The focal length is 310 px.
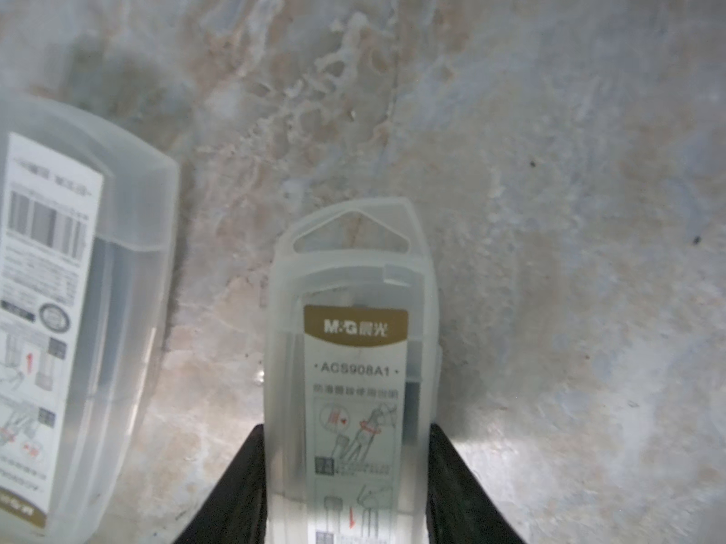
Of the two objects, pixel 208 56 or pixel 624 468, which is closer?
pixel 208 56

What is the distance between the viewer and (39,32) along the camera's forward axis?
76 millimetres

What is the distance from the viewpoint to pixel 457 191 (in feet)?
0.273

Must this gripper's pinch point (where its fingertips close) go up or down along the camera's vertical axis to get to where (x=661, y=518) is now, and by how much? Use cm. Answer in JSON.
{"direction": "down", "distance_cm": 2.1}

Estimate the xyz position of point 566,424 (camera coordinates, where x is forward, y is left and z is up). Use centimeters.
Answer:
(9.6, -6.0, -4.2)

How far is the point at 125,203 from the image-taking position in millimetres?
74

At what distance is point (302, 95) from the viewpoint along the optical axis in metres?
0.079

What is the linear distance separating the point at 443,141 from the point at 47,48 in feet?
0.361

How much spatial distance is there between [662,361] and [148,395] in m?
0.154

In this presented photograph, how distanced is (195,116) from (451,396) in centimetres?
10.5

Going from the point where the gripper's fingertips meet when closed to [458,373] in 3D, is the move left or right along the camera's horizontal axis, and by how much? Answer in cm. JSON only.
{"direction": "right", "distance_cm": 3.4}

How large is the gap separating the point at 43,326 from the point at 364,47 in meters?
0.109

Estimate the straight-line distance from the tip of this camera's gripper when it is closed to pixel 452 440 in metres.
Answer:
0.034

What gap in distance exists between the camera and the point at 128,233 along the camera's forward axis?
0.076 metres

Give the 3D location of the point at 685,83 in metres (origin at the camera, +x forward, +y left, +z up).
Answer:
(0.077, -0.076, 0.042)

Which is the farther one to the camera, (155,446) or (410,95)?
(155,446)

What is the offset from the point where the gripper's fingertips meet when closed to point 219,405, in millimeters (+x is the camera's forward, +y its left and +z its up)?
(2, 41, 9)

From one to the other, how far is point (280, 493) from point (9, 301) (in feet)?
0.285

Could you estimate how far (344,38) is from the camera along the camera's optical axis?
7.6 cm

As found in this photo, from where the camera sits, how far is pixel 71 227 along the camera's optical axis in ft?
0.235

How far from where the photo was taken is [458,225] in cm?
8.5

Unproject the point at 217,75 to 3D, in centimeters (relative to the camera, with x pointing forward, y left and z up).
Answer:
(7.8, 3.9, 4.9)

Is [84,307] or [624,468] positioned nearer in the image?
[84,307]

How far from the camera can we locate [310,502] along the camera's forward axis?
0.074 meters
